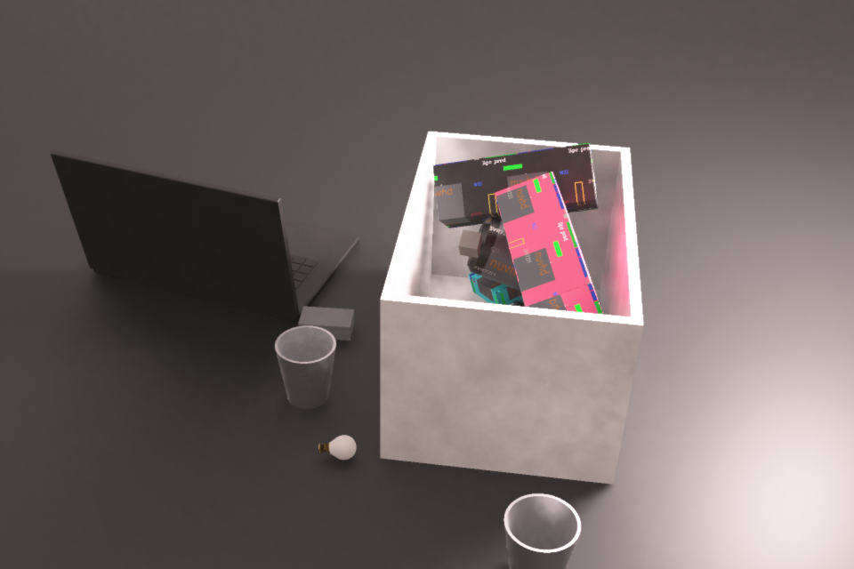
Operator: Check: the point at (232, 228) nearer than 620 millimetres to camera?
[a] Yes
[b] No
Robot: b
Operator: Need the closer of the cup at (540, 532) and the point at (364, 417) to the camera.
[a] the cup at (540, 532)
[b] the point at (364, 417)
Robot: a
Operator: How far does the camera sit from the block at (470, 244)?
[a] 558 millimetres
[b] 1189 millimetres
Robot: b
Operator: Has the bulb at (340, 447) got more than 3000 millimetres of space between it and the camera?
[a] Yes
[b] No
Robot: b
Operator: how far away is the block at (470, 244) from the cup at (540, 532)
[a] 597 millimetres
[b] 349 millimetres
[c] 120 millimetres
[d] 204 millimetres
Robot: b
